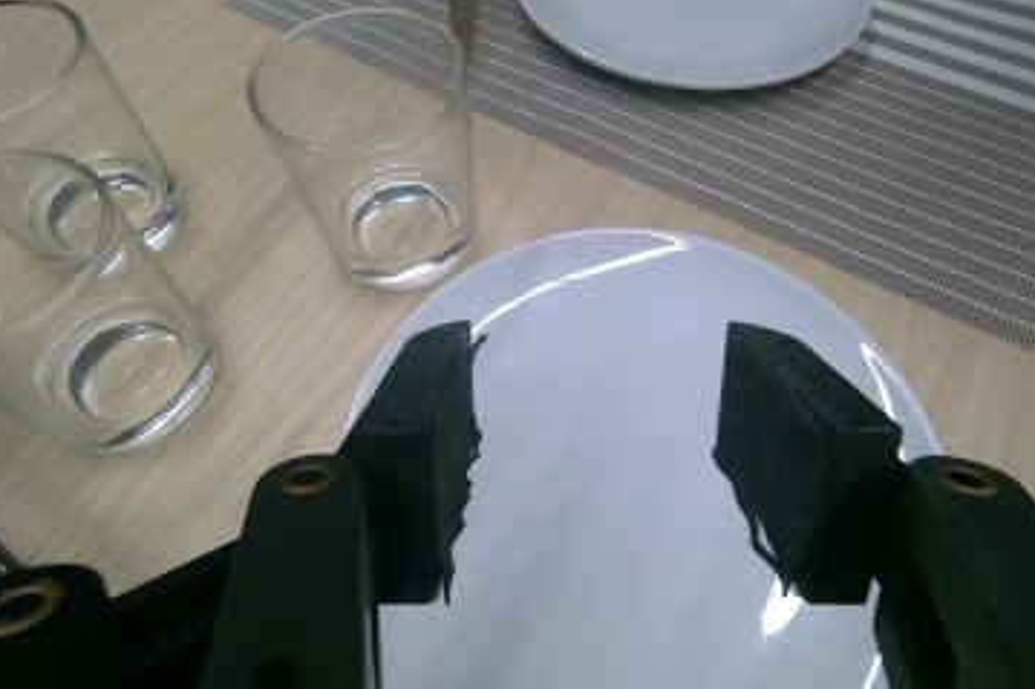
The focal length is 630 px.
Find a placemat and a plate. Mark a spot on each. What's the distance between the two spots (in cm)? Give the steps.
Placemat: at (892, 162), depth ≈ 30.6 cm
Plate: at (716, 44), depth ≈ 34.1 cm
Gap across the image ≈ 10.7 cm
Depth gap = 34.1 − 30.6 = 3.5 cm
Straight-line distance = √(gap across the image² + depth gap²) = √(10.7² + 3.5²) = 11.3 cm
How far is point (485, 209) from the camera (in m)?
0.29
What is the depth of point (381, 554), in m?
0.08
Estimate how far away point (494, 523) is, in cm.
21.5
